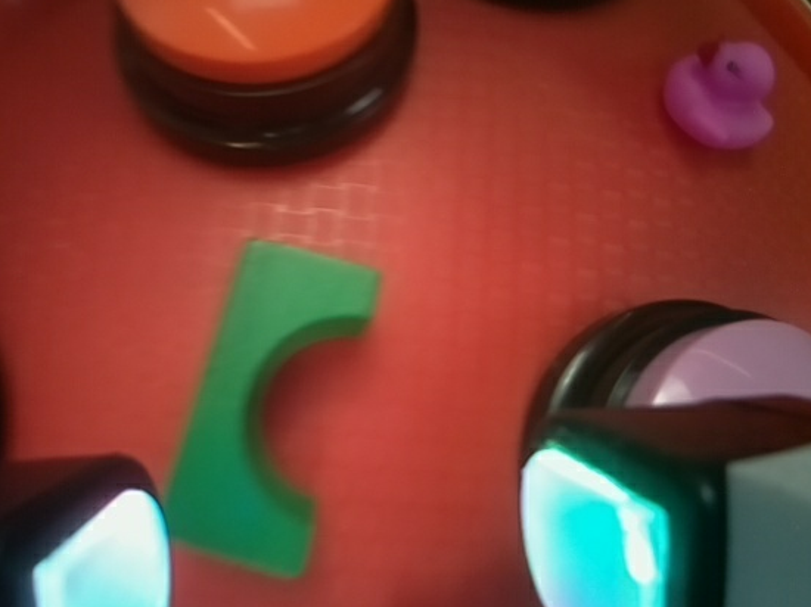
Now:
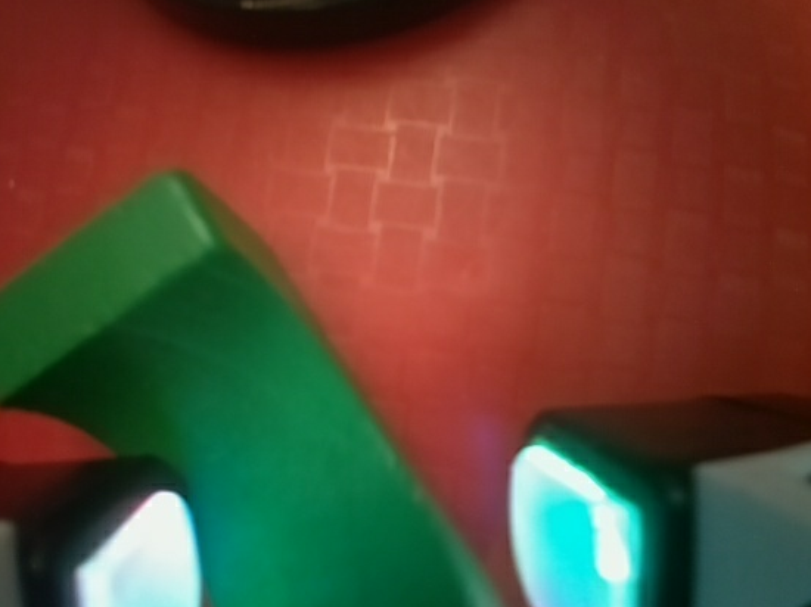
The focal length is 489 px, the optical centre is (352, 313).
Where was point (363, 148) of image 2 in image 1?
[297, 214]
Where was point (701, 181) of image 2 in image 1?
[485, 231]
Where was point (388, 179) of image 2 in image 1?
[312, 232]
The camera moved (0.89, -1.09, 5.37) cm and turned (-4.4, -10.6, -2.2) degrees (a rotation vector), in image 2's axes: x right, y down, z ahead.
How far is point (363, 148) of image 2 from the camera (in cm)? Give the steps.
Same point in image 1: (297, 214)
Lens distortion: small
Corrected for the turn = (297, 214) rotated by (4.4, 10.6, 2.2) degrees = (392, 174)
Disparity in x = 392 - 363 = 29 px
Pixels from centre = 392 - 352 = 40 px
Depth = (focal length * move right - pixels from centre * move ahead) / disparity = (489 * 0.89 - 40 * 5.37) / 29 = (435.21 - 214.8) / 29 = 220.41 / 29 = 7.6 cm
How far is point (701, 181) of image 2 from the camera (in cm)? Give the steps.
Same point in image 1: (485, 231)
Lens distortion: too large to triangulate
Estimated depth ~ 7.1 cm
